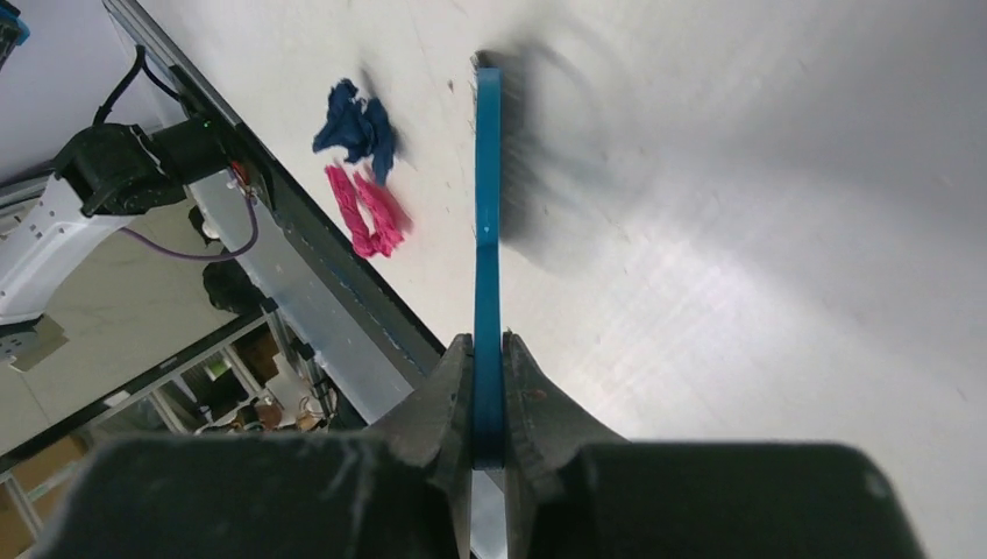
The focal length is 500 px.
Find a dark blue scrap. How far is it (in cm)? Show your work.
Location: (357, 131)
Opposite edges: (327, 114), (395, 147)
Size in pixels = √((395 - 327)² + (147 - 114)²) = 76 px
True size ≈ 4.1 cm
Depth = focal length · true size / size in pixels = 500 · 4.1 / 76 = 27.0 cm
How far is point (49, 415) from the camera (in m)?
2.314
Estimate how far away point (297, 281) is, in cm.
71.5
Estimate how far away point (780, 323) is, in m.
0.170
